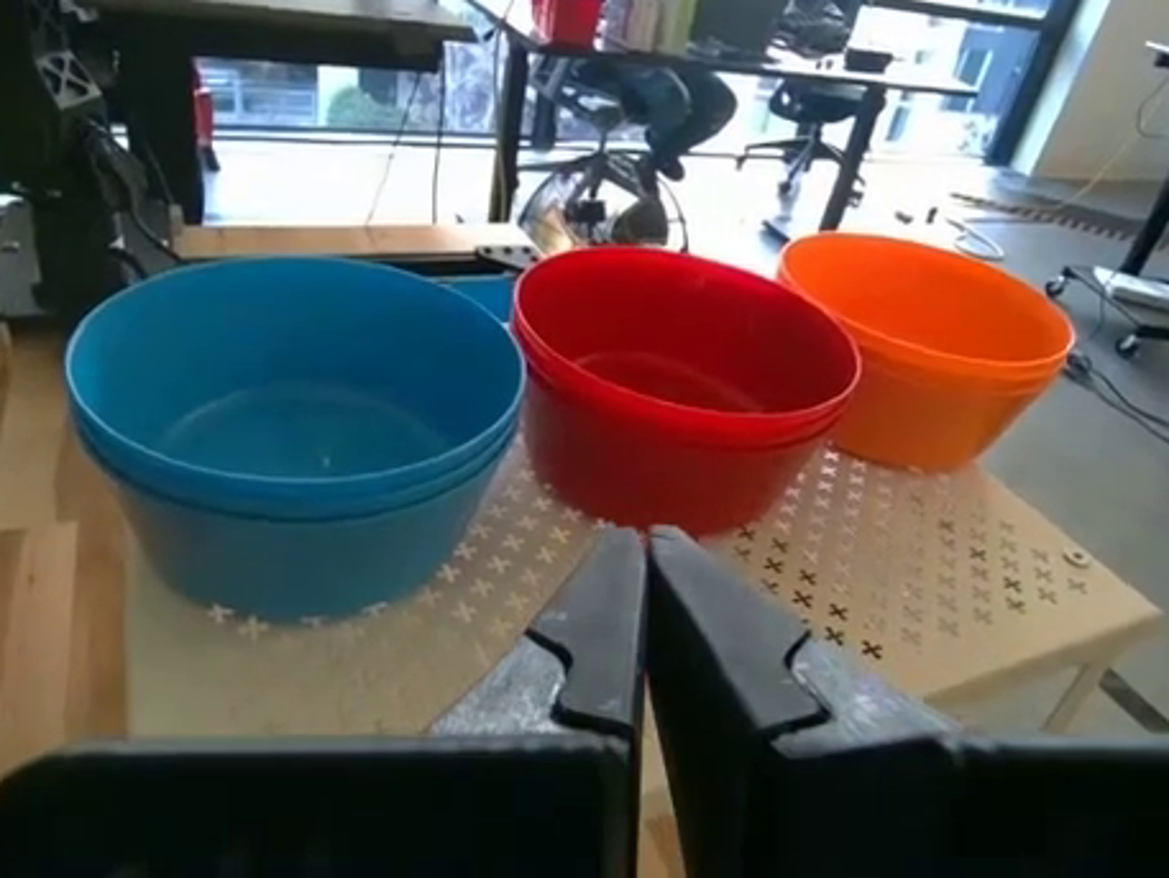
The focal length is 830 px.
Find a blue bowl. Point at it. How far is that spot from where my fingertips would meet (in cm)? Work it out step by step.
Where the fingertips would meet: pixel (651, 560), depth ≈ 10.9 cm
Blue bowl: pixel (295, 382), depth ≈ 27.6 cm
Forward = object depth - fingertip depth = 27.6 - 10.9 = 16.7 cm
Right of the fingertips ≈ -10.2 cm
Down from the fingertips ≈ -3.1 cm
Total distance = √(forward² + right² + down²) = √(16.7² + (-10.2)² + (-3.1)²) = 19.8 cm
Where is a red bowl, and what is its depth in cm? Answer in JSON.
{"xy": [671, 336], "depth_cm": 33.2}
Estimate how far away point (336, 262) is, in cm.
26.7
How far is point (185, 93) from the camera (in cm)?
95.9
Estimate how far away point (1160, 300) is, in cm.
306.8
